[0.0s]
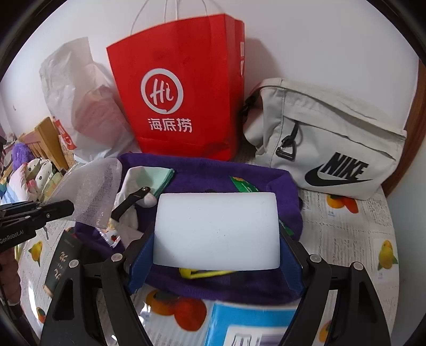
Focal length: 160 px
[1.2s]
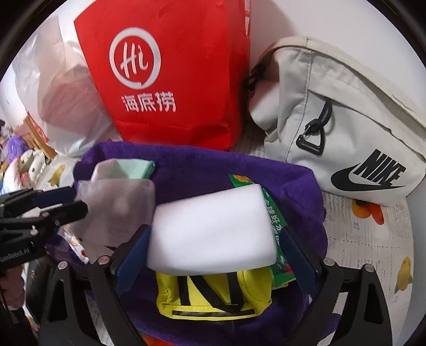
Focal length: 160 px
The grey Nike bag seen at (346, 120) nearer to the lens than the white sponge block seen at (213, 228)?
No
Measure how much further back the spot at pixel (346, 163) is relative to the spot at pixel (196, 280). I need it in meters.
0.021 metres
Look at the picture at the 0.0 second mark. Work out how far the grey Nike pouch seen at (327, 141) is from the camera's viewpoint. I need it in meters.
0.202 metres
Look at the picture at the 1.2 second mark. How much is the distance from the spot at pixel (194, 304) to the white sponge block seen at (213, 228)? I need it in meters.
0.083 metres
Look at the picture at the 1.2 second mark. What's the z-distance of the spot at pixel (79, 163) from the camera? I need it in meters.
0.194 metres
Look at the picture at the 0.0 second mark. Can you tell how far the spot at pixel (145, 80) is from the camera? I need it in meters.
0.220 metres
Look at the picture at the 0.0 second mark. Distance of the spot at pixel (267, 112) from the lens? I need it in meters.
0.236 metres
